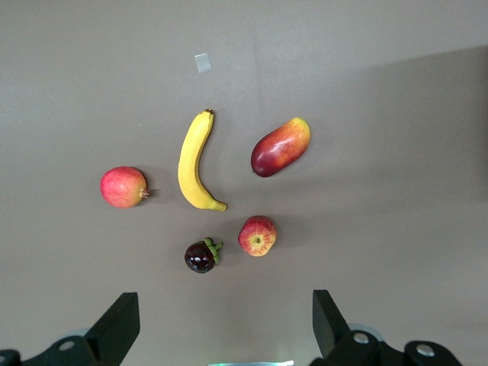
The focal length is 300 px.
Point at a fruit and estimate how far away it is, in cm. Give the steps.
Location: (284, 145)
Endpoints: (252, 167), (309, 129)
Size in pixels = √((309 - 252)² + (167 - 129)²) = 69 px
True size ≈ 11.7 cm
Depth = focal length × true size / size in pixels = 300 × 11.7 / 69 = 50.9 cm
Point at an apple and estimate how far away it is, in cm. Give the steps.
Location: (256, 238)
Endpoints: (247, 253), (267, 218)
Size in pixels = √((267 - 247)² + (253 - 218)²) = 40 px
True size ≈ 7.4 cm
Depth = focal length × true size / size in pixels = 300 × 7.4 / 40 = 55.5 cm
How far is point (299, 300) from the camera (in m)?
0.622
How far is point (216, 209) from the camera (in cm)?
57.3
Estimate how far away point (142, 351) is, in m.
0.686
